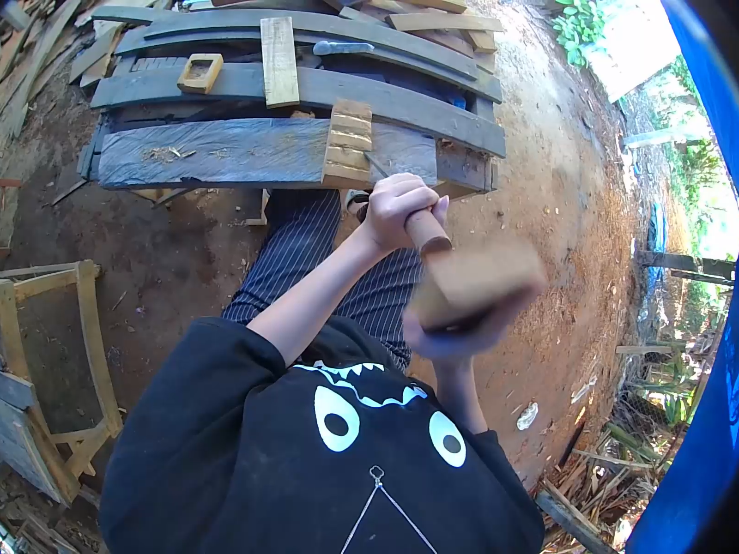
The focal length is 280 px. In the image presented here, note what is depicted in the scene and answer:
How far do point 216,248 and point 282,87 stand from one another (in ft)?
2.583

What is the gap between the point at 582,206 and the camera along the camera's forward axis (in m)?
1.692

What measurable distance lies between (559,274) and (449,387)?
1810 millimetres

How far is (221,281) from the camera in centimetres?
102.1

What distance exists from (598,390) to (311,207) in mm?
3368

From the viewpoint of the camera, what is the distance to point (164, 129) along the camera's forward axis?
14.34 inches

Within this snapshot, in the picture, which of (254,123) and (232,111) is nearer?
(254,123)

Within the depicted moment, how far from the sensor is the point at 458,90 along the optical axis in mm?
561

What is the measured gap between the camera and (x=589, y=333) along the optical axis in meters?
1.902

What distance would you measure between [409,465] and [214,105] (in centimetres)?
64.1

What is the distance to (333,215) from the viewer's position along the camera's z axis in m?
0.519

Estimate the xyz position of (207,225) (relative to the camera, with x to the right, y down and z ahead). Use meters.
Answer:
(-0.636, -0.209, 0.981)

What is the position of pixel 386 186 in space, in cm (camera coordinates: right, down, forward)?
(1.8, -9.0, 27.3)

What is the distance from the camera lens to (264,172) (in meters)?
0.426

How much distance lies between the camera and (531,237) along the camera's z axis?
1.486 m

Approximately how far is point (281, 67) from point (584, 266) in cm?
231.6

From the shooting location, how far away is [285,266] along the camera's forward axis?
46.9cm

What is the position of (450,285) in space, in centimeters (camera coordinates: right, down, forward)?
(4.6, 0.5, 15.7)

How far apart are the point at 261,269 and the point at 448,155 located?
1.532 ft
